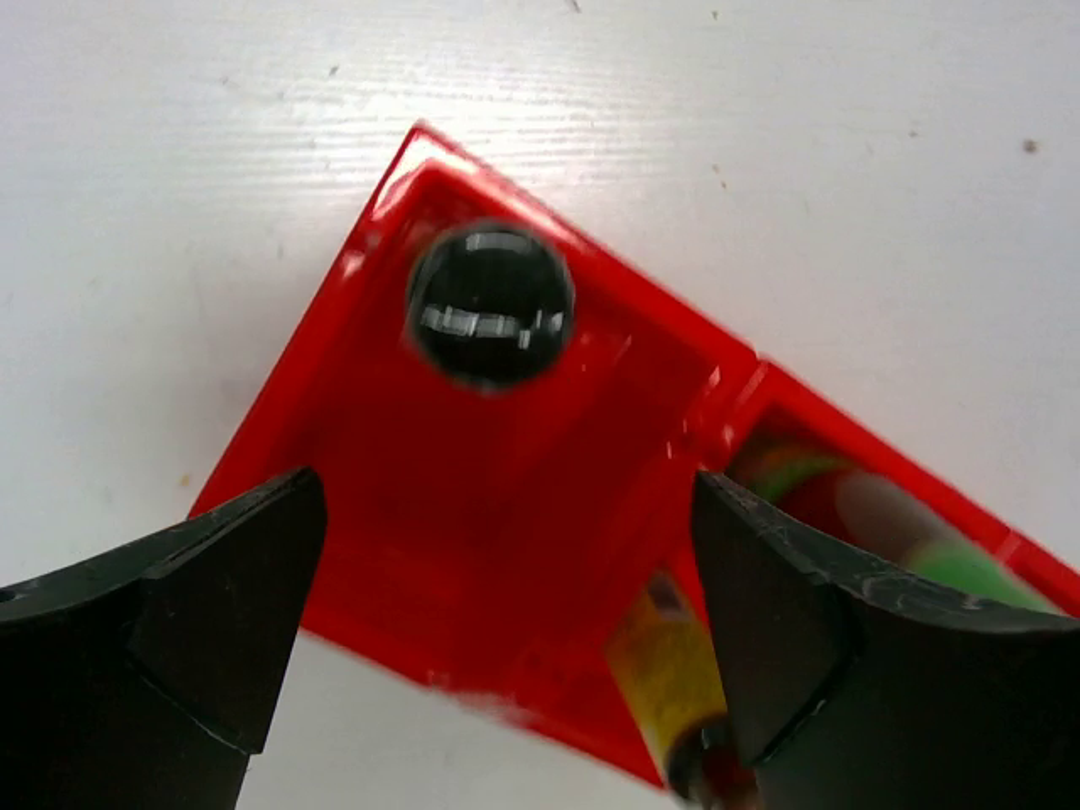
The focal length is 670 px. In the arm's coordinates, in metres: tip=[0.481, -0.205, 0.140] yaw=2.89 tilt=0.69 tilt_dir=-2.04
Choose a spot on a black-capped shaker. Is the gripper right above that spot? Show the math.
Black-capped shaker: at (491, 306)
Spot straight below the gripper: (462, 390)
Gap right in the image ≈ -0.001 m
Gap up in the image ≈ 0.039 m
Image right, in the arm's axes = (cos(yaw), sin(yaw)) = (cos(2.89), sin(2.89)) = (-0.969, 0.249)
Image up, in the arm's axes = (-sin(yaw), cos(yaw)) = (-0.249, -0.969)
Move = gap right × image right + gap up × image up = -0.001 × (-0.969, 0.249) + 0.039 × (-0.249, -0.969) = (-0.009, -0.038) m
New position = tip + move = (0.481, -0.205) + (-0.009, -0.038) = (0.472, -0.243) m
Distance to move = √((-0.009)² + (-0.038)²) = 0.039 m
Lined up (within 0.02 m)? 0.039 ≥ 0.02, so no
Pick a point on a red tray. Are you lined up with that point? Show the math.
Red tray: at (421, 508)
Spot straight below the gripper: (462, 390)
Gap right in the image ≈ -0.018 m
Gap up in the image ≈ -0.051 m
Image right, in the arm's axes = (cos(yaw), sin(yaw)) = (cos(2.89), sin(2.89)) = (-0.969, 0.249)
Image up, in the arm's axes = (-sin(yaw), cos(yaw)) = (-0.249, -0.969)
Move = gap right × image right + gap up × image up = -0.018 × (-0.969, 0.249) + (-0.051) × (-0.249, -0.969) = (0.030, 0.045) m
New position = tip + move = (0.481, -0.205) + (0.030, 0.045) = (0.511, -0.160) m
Distance to move = √(0.030² + 0.045²) = 0.054 m
Lined up (within 0.02 m)? 0.054 ≥ 0.02, so no
